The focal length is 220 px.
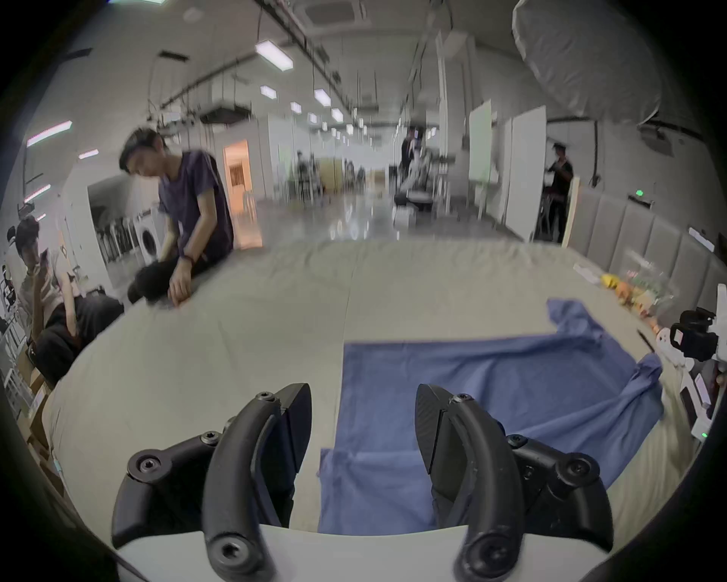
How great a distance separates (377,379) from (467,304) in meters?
0.29

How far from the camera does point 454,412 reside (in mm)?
75

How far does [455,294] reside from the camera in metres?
0.51

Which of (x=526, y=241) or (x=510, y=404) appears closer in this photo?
(x=510, y=404)

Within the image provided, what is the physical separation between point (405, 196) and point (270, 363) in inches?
150.83

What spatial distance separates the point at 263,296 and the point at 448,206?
4034 millimetres

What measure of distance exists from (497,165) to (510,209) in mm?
961

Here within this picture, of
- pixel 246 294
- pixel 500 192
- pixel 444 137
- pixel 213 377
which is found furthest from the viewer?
pixel 444 137

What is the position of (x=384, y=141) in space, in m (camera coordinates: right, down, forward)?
(0.636, -4.622, 5.617)

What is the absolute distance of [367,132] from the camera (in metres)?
5.51

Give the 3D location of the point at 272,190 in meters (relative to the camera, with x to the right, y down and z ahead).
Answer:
(-2.864, -3.181, 5.897)

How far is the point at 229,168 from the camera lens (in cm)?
546.3

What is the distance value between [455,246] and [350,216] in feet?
10.44

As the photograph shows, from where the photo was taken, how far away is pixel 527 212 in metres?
2.17

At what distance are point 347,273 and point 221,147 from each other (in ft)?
26.27

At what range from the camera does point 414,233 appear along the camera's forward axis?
2666mm

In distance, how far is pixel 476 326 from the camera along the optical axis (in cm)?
40.3

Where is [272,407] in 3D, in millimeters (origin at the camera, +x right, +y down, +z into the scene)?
(-38, 48, 76)

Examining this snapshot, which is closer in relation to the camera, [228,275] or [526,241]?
[228,275]

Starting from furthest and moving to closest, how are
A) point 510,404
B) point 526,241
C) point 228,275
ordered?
1. point 526,241
2. point 228,275
3. point 510,404

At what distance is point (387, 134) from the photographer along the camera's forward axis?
5502mm

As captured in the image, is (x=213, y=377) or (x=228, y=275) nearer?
(x=213, y=377)

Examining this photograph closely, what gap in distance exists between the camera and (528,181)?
202.8cm
